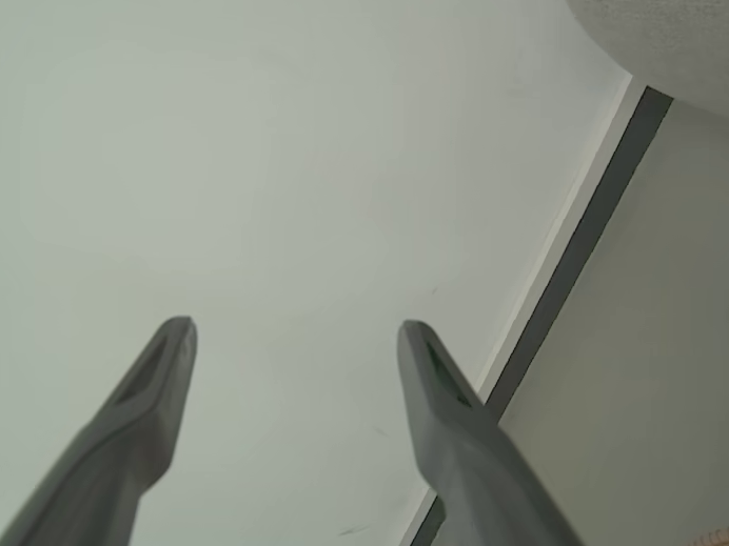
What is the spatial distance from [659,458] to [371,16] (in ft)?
1.889

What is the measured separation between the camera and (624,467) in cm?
63.5

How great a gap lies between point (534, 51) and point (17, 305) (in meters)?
0.714

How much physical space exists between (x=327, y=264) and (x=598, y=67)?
39.4cm

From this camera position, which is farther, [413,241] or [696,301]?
[413,241]

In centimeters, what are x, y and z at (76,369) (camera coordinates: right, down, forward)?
(-41.9, 14.0, 69.8)

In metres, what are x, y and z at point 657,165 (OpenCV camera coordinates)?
(0.354, -0.130, 0.673)

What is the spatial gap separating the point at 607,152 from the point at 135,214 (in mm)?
585

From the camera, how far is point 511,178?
2.231 ft

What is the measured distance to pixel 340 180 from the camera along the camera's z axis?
639 mm

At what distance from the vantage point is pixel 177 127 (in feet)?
1.881

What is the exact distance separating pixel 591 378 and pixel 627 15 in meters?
0.523

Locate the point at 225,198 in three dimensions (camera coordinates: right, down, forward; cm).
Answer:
(-17.1, -9.2, 62.3)

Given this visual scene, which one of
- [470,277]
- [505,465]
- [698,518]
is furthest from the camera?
[470,277]

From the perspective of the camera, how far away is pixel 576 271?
0.761 meters

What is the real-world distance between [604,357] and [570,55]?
1.230 feet

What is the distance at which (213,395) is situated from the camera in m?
0.760

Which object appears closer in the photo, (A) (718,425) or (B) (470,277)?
(A) (718,425)

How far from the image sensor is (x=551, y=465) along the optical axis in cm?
75.2

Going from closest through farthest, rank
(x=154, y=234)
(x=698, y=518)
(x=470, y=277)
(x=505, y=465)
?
(x=505, y=465) < (x=698, y=518) < (x=154, y=234) < (x=470, y=277)

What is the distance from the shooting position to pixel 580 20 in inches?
14.60

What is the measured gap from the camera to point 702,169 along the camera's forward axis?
0.614 metres

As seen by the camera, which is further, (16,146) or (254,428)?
(254,428)
